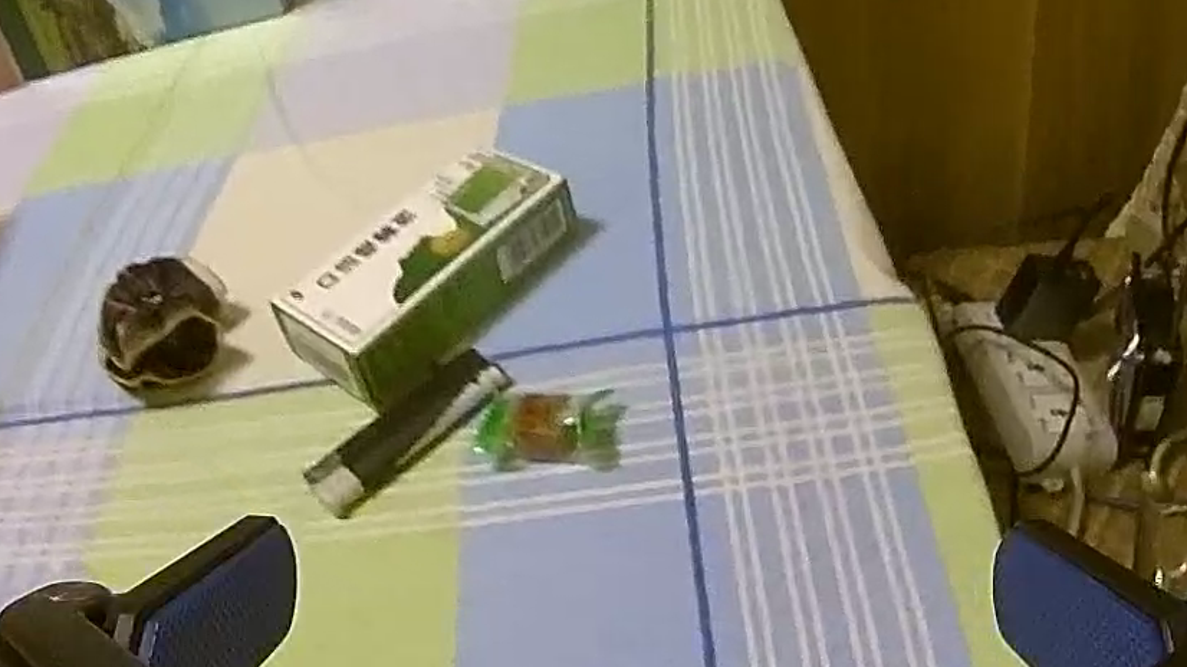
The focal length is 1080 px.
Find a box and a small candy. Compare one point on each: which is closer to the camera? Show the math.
Box: pixel (444, 258), depth ~ 40.0 cm
Small candy: pixel (523, 427), depth ~ 35.6 cm
Comparison: 35.6 < 40.0
Answer: small candy
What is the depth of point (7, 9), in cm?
61.9
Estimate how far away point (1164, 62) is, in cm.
89.0
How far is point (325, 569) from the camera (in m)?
0.336
